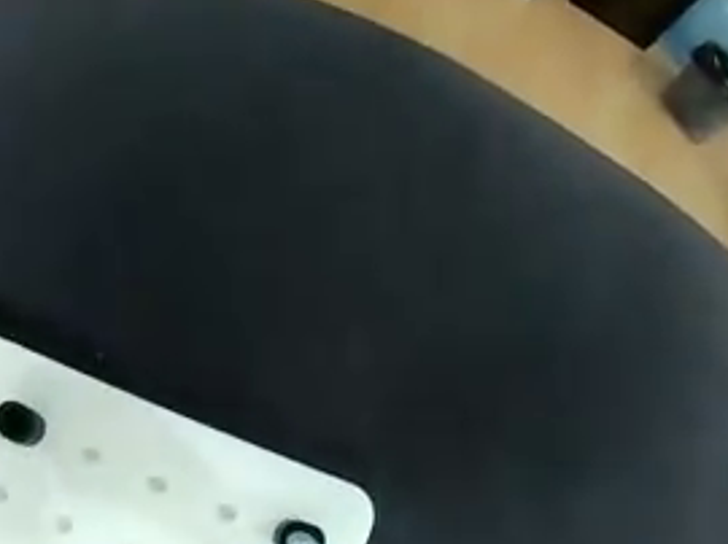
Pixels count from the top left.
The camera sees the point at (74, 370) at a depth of 145 millimetres.
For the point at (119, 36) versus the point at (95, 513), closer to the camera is the point at (95, 513).
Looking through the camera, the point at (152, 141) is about 180 millimetres away.
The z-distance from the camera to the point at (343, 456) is 159 millimetres.
